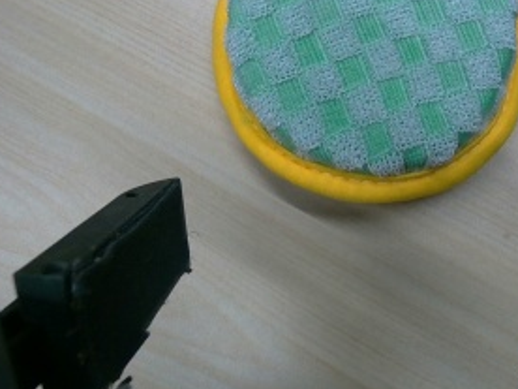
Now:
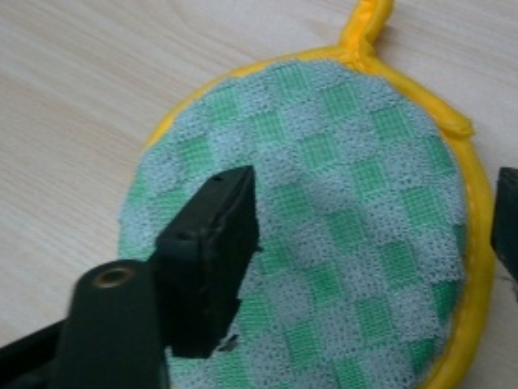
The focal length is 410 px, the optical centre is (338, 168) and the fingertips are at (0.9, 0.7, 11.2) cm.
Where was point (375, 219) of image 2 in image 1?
[453, 5]
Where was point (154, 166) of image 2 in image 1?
out of view
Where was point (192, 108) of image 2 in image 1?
out of view
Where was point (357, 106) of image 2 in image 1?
out of view
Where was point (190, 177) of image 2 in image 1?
out of view
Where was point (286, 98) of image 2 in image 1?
out of view
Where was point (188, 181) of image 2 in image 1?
out of view
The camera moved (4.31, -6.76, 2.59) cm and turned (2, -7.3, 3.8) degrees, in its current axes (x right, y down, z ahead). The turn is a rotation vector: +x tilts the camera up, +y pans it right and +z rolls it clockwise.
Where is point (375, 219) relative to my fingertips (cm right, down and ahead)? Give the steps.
Match in image 1: (453, 5)
Lens distortion: small
Without the rotation = (453, 5) rotated by (-2, 7.3, -3.8) degrees = (499, 6)
Shift in y = 6 - 219 = -213 px
Pixels from centre = 6 - 168 = -162 px
Depth = (focal length × move down - pixels from centre × move ahead) / shift = (410 × (-6.76) - (-162) × 2.59) / (-213) = (-2771.6 - (-419.58)) / (-213) = -2352.02 / (-213) = 11.0 cm
Right of the camera = (x - centre x) × depth / focal length = (375 - 338) × 11.0 / 410 = 1.0 cm
Down from the camera = (y - centre y) × depth / focal length = (219 - 168) × 11.0 / 410 = 1.4 cm
Offset = (right, down, depth) - fingertips = (1.0, 1.4, 11.0) - (0.9, 0.7, 11.2) = (0.1, 0.7, -0.2) cm
Between the fingers? yes
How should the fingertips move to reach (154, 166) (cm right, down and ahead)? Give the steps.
Match in image 1: out of view, so can't triangulate
Depth ≈ 12.1 cm
Right of the camera = (x - centre x) × depth / focal length = (154 - 338) × 12.1 / 410 = -5.4 cm
Down from the camera = (y - centre y) × depth / focal length = (166 - 168) × 12.1 / 410 = -0.1 cm
Offset = (right, down, depth) - fingertips = (-5.4, -0.1, 12.1) - (0.9, 0.7, 11.2) = (-6.3, -0.8, 0.9) cm
Between the fingers? no
